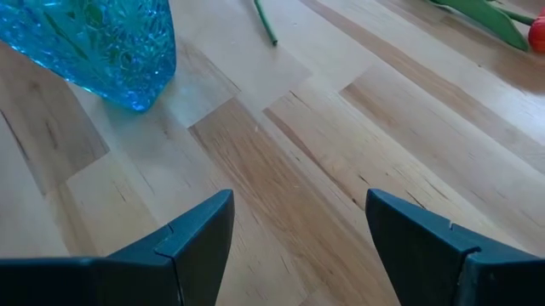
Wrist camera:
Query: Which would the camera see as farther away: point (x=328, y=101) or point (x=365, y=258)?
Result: Point (x=328, y=101)
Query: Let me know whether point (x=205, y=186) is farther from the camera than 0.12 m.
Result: Yes
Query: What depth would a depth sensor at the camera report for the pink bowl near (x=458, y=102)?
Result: No pink bowl in view
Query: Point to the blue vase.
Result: (x=94, y=42)
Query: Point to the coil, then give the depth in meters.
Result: Coil not found
